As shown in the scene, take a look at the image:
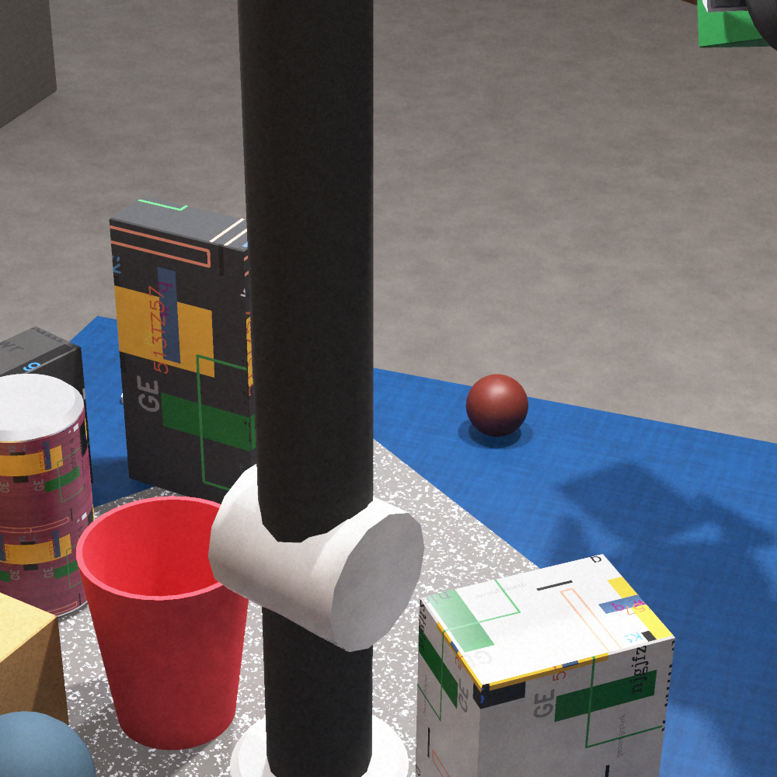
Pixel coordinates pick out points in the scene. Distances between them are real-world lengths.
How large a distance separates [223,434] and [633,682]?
39.1 centimetres

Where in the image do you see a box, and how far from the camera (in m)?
(184, 346), 0.997 m

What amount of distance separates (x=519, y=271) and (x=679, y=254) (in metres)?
0.280

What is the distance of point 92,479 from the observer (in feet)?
3.477

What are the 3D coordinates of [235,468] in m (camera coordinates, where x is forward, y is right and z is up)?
(1.021, -0.089, -0.047)

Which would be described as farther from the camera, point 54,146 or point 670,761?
point 54,146

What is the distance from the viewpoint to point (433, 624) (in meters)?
0.693

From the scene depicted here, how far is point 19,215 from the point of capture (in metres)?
3.011

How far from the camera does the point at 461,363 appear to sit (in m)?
2.579

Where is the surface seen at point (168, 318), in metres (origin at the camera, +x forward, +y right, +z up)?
(0.993, -0.125, 0.040)

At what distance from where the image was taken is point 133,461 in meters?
1.059

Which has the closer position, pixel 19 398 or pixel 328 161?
pixel 328 161

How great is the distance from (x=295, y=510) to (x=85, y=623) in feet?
0.916

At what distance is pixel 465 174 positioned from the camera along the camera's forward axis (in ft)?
10.451

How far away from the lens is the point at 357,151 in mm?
637

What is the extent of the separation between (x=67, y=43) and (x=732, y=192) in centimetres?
152.0

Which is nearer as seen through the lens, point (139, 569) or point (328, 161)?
point (328, 161)

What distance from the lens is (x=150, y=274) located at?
98.4 cm
